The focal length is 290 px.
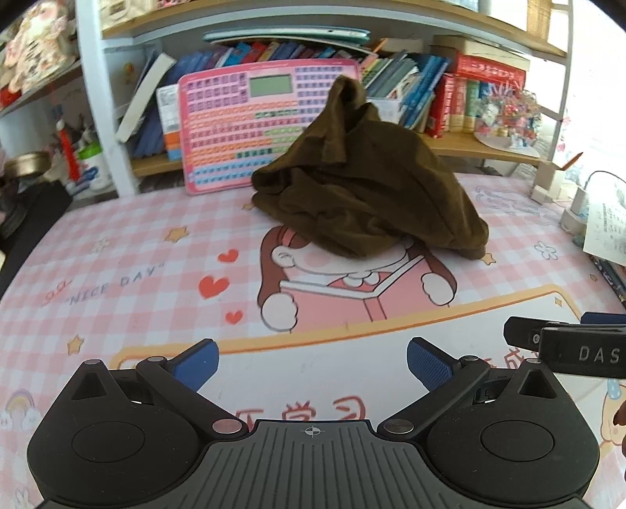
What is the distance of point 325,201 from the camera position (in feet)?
0.987

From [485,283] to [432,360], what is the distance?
22.4 cm

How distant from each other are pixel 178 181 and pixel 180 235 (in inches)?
7.68

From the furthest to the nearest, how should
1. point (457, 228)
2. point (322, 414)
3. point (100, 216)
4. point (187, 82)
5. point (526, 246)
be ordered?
point (100, 216)
point (187, 82)
point (526, 246)
point (457, 228)
point (322, 414)

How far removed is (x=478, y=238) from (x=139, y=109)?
52.4 cm

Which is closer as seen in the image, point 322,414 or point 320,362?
point 322,414

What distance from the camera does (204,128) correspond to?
1.345ft

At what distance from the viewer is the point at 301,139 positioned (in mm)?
316

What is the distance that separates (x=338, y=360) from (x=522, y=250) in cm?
29.6

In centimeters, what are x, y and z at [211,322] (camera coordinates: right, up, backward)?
(-9.5, -4.9, -25.6)

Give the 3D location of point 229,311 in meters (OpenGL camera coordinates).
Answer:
(-0.080, -0.040, -0.266)

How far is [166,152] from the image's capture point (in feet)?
1.654

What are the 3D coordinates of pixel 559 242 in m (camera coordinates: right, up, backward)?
(0.385, 0.042, -0.337)

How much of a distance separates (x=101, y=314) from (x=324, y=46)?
527 millimetres

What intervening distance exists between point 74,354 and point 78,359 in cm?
1.0

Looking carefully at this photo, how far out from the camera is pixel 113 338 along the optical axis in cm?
23.8

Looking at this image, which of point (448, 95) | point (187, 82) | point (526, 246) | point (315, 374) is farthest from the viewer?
point (448, 95)

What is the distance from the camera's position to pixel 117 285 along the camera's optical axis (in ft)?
0.960

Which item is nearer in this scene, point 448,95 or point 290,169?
point 290,169

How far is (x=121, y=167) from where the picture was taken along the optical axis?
42.9cm

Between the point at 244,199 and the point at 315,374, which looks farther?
the point at 244,199

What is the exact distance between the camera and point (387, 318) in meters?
0.256

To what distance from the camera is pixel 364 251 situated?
301 mm
